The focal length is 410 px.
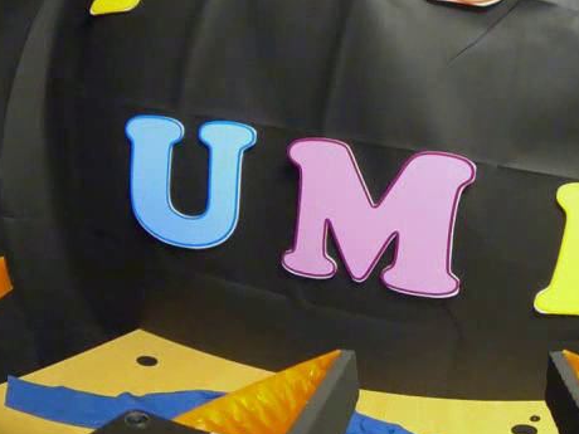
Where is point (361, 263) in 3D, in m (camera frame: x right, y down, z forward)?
(0.140, 0.105, 0.794)

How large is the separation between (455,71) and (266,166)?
1.427 feet

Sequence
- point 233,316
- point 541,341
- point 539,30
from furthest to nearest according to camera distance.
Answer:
point 233,316 → point 541,341 → point 539,30

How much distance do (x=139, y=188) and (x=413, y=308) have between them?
0.674 metres

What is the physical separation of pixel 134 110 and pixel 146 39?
0.587ft

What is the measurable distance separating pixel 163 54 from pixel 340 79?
0.419 meters

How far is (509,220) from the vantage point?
26.97 inches

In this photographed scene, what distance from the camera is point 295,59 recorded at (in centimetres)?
77.4

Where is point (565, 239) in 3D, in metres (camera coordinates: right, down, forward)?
(0.529, 0.063, 0.654)

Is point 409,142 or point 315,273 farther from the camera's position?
point 315,273

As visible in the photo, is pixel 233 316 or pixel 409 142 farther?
pixel 233 316

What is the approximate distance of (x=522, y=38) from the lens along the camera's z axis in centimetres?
61.9

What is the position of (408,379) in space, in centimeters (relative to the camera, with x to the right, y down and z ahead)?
(23.9, 43.1, 84.4)

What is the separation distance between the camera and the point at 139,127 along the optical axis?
33.87 inches

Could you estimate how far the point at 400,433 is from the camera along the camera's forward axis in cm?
67.9

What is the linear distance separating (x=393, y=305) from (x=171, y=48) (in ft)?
2.586

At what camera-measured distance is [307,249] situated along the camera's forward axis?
82.8 cm

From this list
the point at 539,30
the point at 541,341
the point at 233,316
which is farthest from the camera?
the point at 233,316

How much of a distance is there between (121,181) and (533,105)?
0.939 meters

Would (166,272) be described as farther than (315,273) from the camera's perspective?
Yes

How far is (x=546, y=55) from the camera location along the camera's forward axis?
608mm

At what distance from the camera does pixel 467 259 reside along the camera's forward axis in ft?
2.383

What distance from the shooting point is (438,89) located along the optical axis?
27.08 inches
